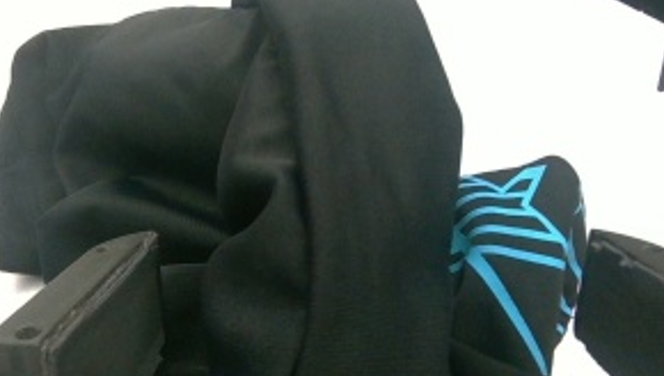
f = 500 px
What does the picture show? A crumpled heap of black fabric, part of it printed with bright blue lines, lies on a white surface between two dark gripper fingers.
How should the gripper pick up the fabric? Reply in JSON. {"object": "black fabric", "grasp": "pinch a raised fold between the fingers", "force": "gentle but firm", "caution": "lift slowly so it does not slip or snag"}
From where this photo was taken, how far away is the point at pixel (333, 177)? Estimated at 74 millimetres.
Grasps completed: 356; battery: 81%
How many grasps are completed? 356 grasps
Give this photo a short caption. Gripper poised over crumpled cloth
